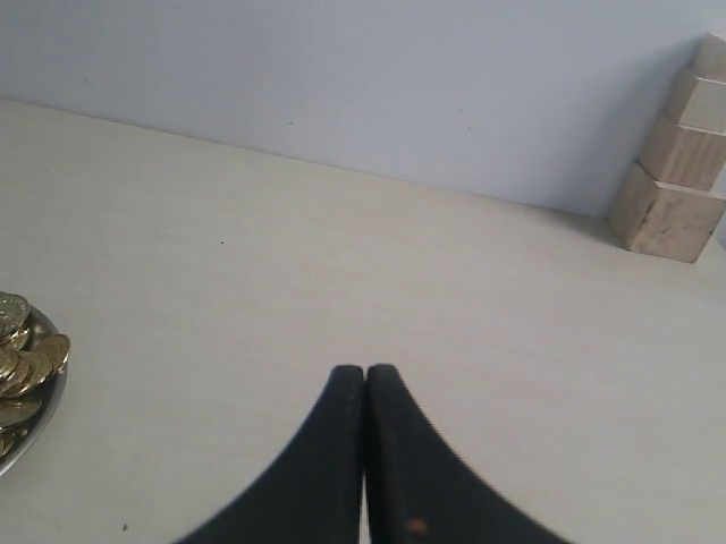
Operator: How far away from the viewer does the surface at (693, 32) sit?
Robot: Around 21.8 inches
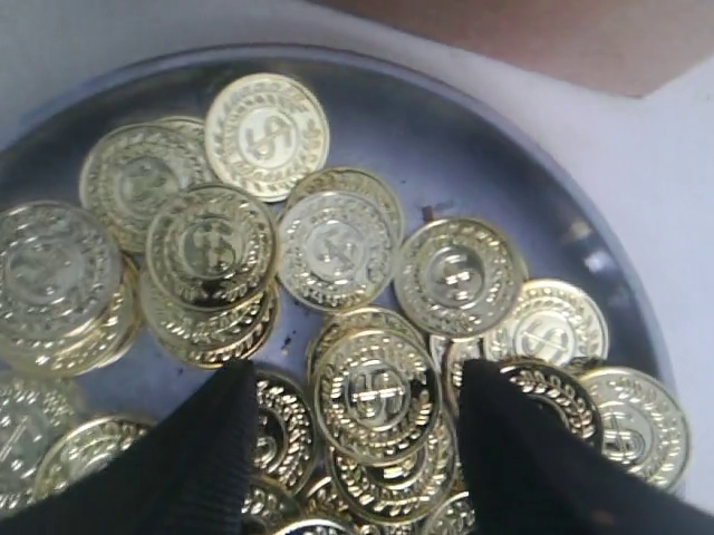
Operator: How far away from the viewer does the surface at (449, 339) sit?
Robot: Around 5.8 inches
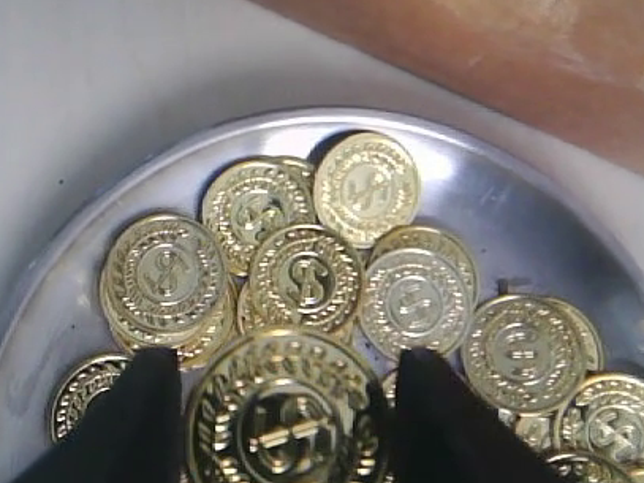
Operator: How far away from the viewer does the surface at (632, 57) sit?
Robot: Around 7.7 inches
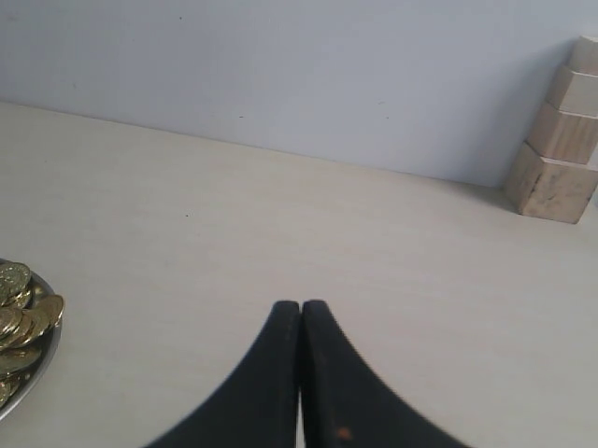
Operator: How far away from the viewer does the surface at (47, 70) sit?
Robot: Around 26.0 inches
